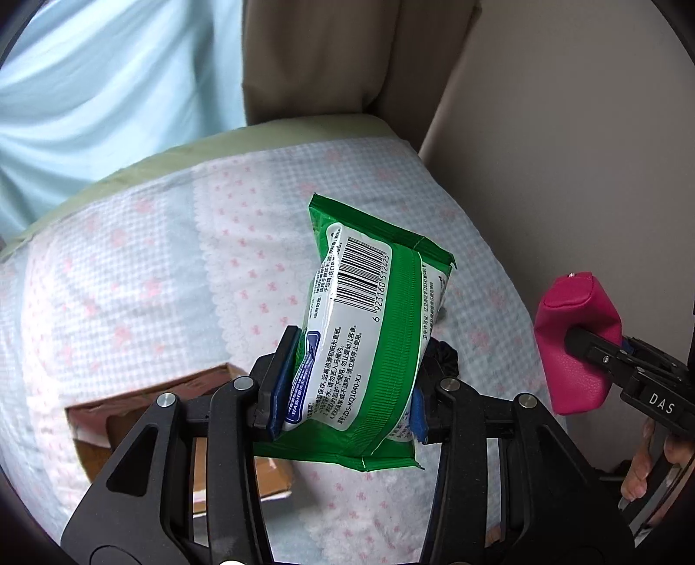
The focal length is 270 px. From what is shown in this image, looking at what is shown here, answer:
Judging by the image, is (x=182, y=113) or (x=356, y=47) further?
(x=182, y=113)

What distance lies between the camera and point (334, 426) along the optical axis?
2.99 inches

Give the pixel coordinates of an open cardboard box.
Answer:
(130, 420)

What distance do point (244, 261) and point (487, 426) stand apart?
436 mm

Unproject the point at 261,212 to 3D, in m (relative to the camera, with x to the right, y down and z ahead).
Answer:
(-0.164, -0.101, 0.483)

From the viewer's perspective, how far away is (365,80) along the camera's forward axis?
0.583m

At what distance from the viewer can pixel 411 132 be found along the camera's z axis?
785 mm

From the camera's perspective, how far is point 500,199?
631 millimetres

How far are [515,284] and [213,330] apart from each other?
0.748 m

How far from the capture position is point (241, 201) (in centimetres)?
48.7

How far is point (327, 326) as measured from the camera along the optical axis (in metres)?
0.082

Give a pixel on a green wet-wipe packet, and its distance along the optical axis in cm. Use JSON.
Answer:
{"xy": [369, 330], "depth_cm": 8.4}

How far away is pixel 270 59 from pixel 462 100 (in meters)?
0.527

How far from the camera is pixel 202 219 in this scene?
1.499 feet

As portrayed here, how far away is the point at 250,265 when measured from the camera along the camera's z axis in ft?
1.424

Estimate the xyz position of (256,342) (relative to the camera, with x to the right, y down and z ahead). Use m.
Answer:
(-0.140, 0.118, 0.384)

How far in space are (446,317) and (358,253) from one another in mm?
399

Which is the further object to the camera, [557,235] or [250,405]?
[557,235]
